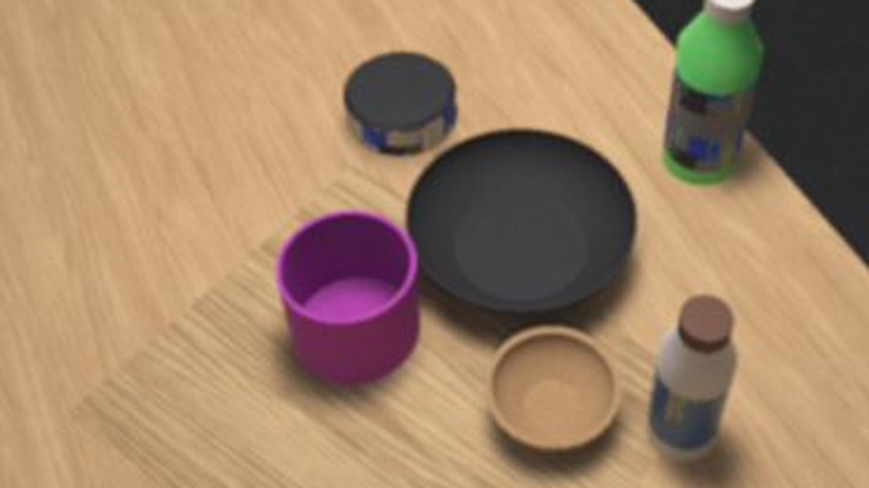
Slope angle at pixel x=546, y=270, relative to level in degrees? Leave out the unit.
0
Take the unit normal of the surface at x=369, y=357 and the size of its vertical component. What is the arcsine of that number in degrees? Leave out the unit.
1
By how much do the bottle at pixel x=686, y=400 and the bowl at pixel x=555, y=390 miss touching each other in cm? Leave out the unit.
1.7
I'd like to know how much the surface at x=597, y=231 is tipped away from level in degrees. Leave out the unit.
30
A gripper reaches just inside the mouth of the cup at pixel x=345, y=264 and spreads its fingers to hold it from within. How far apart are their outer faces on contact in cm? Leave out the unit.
8.0
